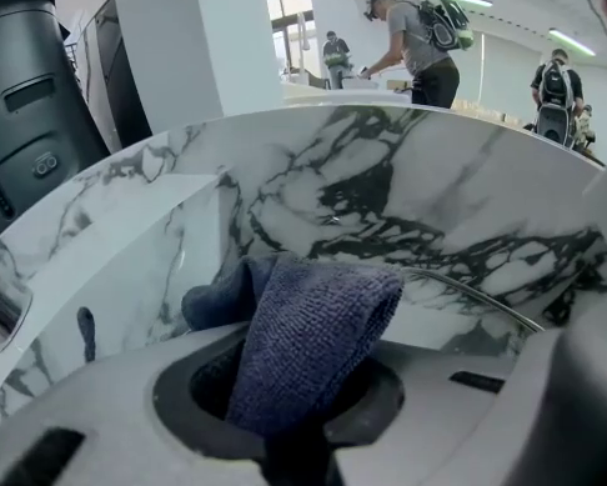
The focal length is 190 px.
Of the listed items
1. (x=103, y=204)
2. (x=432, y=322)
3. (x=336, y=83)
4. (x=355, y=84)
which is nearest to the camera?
(x=103, y=204)

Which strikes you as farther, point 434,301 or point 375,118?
point 434,301

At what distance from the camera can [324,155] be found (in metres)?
0.11

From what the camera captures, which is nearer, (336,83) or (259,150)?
(259,150)

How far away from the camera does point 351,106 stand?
0.292ft

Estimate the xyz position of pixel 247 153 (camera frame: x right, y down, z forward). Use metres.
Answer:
(-0.041, -0.069, 0.130)

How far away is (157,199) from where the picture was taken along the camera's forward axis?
113mm

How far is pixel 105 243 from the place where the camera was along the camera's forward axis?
79mm

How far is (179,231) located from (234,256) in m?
0.07

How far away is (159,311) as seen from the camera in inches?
4.10

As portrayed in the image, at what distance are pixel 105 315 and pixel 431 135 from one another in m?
0.20

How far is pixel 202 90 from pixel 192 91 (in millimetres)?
25

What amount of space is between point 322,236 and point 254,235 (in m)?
0.08

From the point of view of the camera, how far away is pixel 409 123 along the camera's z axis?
8.5cm

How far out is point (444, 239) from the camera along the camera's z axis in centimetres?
12.1

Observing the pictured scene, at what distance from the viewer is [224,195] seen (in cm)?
14.2

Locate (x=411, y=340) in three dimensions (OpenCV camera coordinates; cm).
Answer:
(9.8, 8.7, 15.3)

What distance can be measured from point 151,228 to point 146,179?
9.0 cm

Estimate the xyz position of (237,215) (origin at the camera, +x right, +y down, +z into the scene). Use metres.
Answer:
(-0.060, -0.025, 0.166)

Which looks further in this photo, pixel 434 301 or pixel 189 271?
pixel 434 301

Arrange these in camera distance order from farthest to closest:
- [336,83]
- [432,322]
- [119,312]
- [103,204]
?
[336,83]
[432,322]
[103,204]
[119,312]

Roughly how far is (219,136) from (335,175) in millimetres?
97

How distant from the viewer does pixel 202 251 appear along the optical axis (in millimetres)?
134
